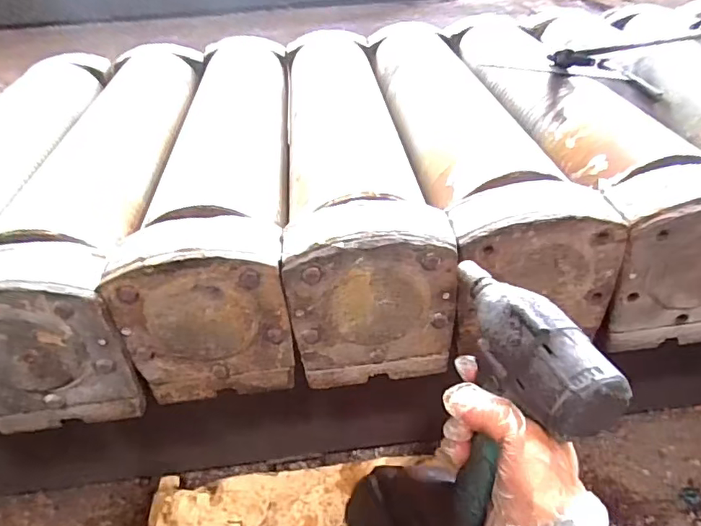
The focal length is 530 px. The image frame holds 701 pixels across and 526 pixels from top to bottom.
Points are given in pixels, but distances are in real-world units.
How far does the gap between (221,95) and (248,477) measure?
2.124ft

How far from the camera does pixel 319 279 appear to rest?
0.48 m

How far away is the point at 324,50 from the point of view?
1014mm

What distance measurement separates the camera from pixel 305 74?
97.1cm

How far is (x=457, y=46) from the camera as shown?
1.05 m

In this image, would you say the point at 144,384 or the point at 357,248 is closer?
the point at 357,248

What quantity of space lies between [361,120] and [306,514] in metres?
0.64

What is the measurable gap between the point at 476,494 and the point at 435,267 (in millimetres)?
191

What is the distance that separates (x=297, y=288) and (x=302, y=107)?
46.8cm

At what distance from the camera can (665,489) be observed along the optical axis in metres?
0.89

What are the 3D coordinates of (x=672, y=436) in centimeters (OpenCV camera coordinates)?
(59.7, 32.2, 96.3)

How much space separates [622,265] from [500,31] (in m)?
0.68

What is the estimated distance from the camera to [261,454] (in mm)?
925

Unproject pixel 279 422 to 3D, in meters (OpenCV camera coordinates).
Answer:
(-0.125, 0.278, 0.921)

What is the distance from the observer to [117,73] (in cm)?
98.9

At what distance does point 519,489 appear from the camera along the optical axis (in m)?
0.33

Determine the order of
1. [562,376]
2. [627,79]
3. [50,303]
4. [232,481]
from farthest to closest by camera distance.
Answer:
[232,481]
[627,79]
[50,303]
[562,376]

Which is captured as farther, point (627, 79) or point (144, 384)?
point (627, 79)

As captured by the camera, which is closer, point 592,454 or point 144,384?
point 144,384

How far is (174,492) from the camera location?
0.86m

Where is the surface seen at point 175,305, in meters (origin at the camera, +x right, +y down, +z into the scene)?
(-0.158, 0.038, 0.480)

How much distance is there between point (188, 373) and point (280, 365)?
0.306ft

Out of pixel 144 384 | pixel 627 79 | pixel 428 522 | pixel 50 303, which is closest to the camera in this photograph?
pixel 428 522
